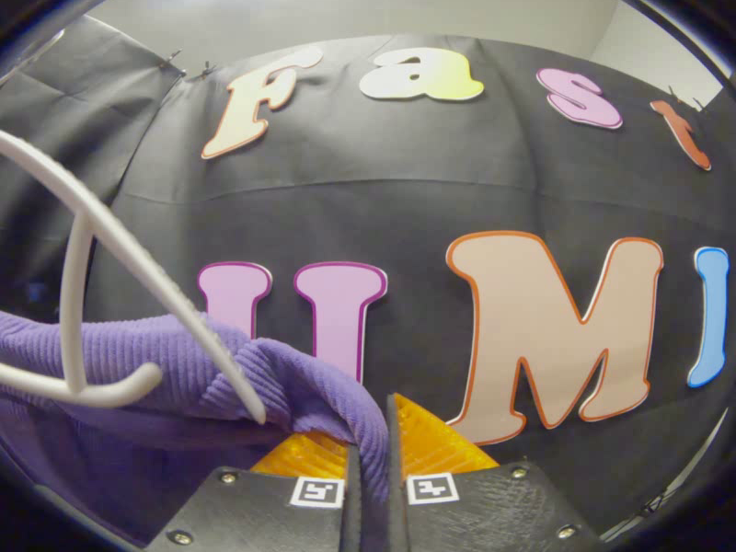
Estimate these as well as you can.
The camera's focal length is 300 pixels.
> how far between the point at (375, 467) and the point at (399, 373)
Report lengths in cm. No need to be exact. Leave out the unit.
26
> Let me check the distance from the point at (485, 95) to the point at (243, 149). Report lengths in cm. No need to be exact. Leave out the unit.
47
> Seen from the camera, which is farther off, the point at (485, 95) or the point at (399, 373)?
point at (485, 95)
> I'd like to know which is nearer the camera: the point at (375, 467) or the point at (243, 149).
point at (375, 467)
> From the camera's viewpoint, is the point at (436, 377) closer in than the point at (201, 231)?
yes
